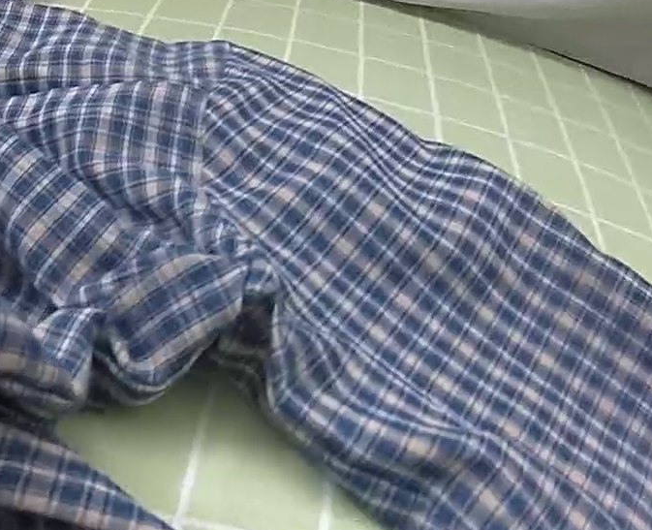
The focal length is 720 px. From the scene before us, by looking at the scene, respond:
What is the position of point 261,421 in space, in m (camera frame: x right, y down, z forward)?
(-0.018, 0.044, 0.198)

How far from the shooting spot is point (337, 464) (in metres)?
0.178

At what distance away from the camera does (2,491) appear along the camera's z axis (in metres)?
0.146

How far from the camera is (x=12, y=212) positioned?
20.6 cm

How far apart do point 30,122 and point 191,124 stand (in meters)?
0.062

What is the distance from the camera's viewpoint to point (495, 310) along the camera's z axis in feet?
0.796

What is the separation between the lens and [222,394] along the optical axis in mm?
202

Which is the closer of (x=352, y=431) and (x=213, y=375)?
(x=352, y=431)

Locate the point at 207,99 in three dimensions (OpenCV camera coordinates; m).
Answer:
(-0.045, -0.068, 0.287)

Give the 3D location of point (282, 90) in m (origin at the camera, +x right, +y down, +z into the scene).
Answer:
(-0.016, -0.075, 0.302)

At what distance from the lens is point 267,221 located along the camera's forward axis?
0.239 m

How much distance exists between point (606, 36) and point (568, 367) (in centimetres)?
28.4

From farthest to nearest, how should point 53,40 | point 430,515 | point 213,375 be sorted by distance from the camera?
point 53,40
point 213,375
point 430,515

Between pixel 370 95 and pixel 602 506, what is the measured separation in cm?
22.0

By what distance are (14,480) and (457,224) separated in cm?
17.4

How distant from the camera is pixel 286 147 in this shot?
10.63 inches

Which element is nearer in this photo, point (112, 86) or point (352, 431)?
point (352, 431)

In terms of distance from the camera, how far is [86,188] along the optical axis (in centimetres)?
21.9

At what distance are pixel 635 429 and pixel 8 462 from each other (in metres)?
0.194

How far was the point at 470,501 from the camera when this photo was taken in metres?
0.180

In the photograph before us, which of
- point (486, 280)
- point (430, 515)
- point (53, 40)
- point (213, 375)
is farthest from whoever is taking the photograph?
point (53, 40)

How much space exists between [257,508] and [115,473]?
39 mm

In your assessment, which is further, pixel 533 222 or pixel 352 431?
pixel 533 222
